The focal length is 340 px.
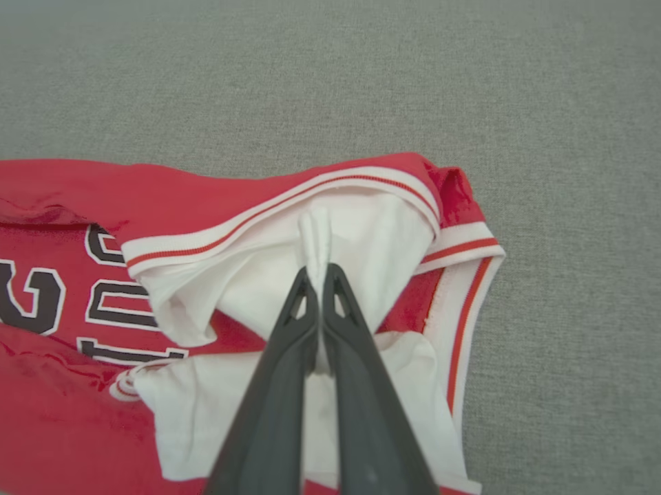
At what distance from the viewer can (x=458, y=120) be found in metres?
0.21

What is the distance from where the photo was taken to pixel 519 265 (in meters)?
0.17

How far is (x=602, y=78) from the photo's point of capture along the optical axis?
223 mm

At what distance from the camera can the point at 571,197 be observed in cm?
18.6

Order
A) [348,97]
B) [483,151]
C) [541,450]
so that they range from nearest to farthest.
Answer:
[541,450] < [483,151] < [348,97]

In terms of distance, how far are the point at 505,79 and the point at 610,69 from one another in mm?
71

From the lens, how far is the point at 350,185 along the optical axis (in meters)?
0.14

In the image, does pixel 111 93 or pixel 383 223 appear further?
pixel 111 93

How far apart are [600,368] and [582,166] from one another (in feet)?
0.35

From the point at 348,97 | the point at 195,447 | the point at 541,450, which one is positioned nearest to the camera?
the point at 195,447

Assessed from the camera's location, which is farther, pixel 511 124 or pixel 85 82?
pixel 85 82

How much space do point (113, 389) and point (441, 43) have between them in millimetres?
291

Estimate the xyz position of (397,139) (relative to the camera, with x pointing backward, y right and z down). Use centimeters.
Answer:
(-20.7, 4.0, -6.5)

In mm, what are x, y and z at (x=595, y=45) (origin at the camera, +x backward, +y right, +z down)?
(-238, 183, -140)

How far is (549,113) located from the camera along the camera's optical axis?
21.1 centimetres

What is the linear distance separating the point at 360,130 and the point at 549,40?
0.16 metres

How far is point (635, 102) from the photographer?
8.38 inches

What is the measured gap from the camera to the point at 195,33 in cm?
27.1

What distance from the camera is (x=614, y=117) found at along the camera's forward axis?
20.8cm

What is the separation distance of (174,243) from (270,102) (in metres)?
0.13

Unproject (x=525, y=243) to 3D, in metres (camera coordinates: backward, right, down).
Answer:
(-0.177, 0.098, -0.002)

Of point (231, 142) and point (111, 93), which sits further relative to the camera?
point (111, 93)

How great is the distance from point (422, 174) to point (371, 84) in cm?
12.1
